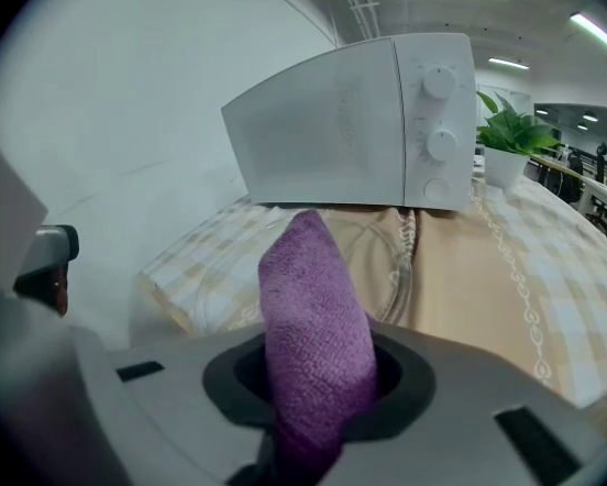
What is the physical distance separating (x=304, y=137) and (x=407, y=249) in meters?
0.235

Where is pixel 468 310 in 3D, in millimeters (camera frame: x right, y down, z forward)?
(137, 59, 95)

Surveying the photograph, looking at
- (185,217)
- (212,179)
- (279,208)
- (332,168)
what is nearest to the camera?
(332,168)

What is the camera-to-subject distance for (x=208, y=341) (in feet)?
0.221

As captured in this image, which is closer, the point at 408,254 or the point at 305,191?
the point at 408,254

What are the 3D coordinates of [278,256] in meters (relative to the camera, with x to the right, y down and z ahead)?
(-0.014, 0.008, 0.096)

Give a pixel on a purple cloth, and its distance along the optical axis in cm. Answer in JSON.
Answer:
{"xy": [316, 311], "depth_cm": 6.9}

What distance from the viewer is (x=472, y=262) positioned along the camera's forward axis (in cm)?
12.9

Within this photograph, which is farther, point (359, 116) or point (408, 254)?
point (359, 116)

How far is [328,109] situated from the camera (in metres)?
0.202

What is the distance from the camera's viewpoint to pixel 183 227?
49.5 cm

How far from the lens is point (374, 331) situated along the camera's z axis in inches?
2.86

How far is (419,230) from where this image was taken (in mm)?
181

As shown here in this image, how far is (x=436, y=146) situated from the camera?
151 mm

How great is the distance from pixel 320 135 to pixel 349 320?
10.40 inches

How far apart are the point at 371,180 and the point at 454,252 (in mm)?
157

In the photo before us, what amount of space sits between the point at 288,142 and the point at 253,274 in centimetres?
23.1

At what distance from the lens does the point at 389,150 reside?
0.194 m
